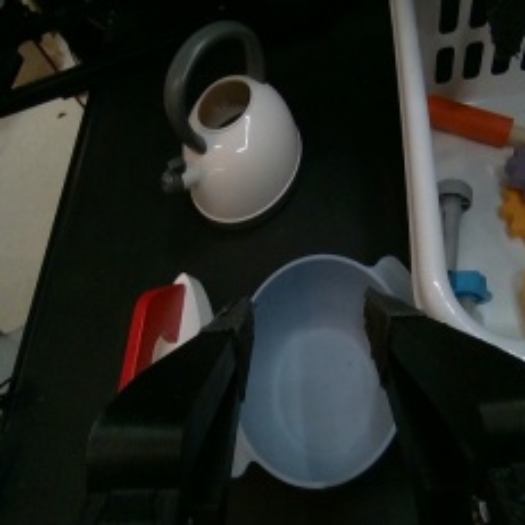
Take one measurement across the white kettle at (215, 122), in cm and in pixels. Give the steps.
True size ~ 11.5 cm
Edge pixels: (170, 121), (293, 124)
Apparent size = sqrt((293 - 170)**2 + (124 - 121)**2) = 123 px
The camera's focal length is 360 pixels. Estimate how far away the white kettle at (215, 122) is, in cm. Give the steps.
Depth = focal length * true size / apparent size = 360 * 11.5 / 123 = 33.7 cm
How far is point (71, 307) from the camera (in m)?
0.35
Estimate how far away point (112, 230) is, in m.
0.39
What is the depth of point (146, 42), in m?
0.51
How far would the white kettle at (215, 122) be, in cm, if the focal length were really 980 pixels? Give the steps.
Depth = focal length * true size / apparent size = 980 * 11.5 / 123 = 91.6 cm
